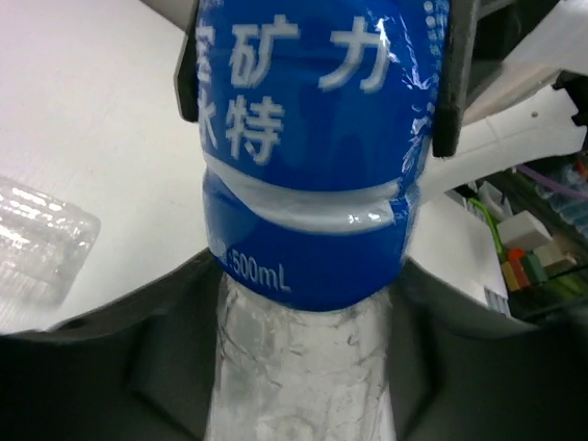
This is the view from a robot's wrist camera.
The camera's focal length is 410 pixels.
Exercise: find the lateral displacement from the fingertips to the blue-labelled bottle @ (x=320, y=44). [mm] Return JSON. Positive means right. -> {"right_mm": 6}
